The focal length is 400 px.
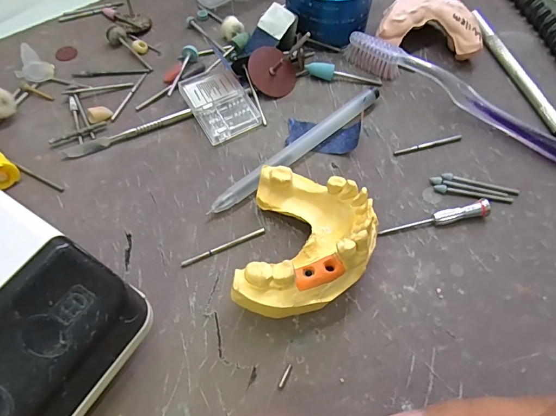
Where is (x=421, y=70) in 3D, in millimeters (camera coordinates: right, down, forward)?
(90, -86, 248)

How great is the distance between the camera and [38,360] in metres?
0.118

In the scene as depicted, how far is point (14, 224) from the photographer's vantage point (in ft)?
0.420

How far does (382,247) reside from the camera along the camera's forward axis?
201 mm

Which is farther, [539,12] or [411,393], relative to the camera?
[539,12]

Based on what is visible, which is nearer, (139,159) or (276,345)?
(276,345)

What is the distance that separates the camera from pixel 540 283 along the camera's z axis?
0.636 feet

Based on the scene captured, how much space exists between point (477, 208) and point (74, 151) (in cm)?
22.1

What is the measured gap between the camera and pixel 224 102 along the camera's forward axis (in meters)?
0.236

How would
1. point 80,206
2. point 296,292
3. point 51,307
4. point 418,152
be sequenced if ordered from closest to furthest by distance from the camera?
1. point 51,307
2. point 296,292
3. point 80,206
4. point 418,152

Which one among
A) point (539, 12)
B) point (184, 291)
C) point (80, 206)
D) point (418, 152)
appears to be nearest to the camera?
point (184, 291)

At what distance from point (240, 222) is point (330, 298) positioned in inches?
2.47

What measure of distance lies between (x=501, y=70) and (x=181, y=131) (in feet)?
0.709

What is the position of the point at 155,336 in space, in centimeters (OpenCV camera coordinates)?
(-5.4, 5.7, 17.7)

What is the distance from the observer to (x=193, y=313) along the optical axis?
0.181 metres

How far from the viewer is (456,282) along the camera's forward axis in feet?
0.633

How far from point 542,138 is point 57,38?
12.40 inches

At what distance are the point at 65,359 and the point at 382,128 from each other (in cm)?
20.0

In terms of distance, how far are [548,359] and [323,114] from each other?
16.9 cm

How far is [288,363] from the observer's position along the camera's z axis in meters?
0.172

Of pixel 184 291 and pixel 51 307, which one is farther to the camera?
pixel 184 291

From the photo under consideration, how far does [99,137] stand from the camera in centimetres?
23.1

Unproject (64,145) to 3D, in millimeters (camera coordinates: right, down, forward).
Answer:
(-122, -35, 227)
